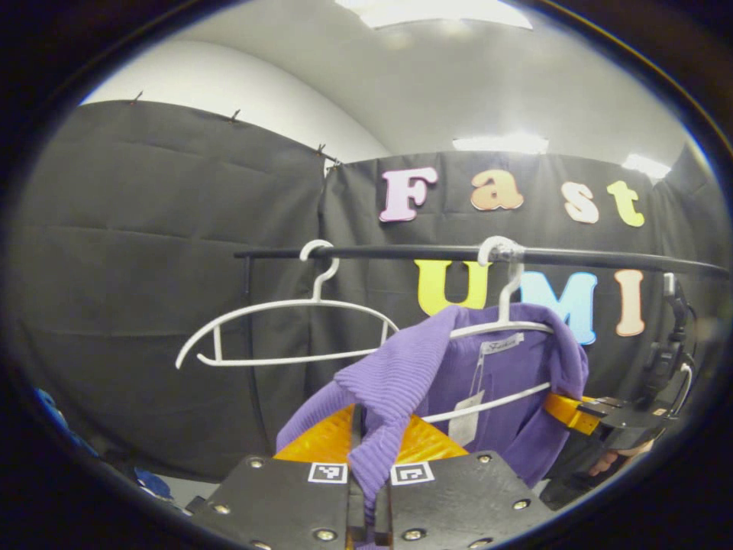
> What's the camera depth reading for pixel x=557, y=189? A rough figure will do.
The estimated depth of pixel x=557, y=189 from the camera is 85 centimeters.
> Could you estimate how far pixel x=210, y=435 is from the camera? A rough figure will do.
The image puts pixel x=210, y=435 at a depth of 69 centimeters.
> What's the distance from my viewpoint to pixel x=392, y=282? A rough figure will do.
Looking through the camera, pixel x=392, y=282 is about 114 centimeters away.
> How far away does pixel x=327, y=367 sit from the point where this was shot? A rough figure will do.
The distance between the camera and pixel x=327, y=367 comes out to 113 centimeters.
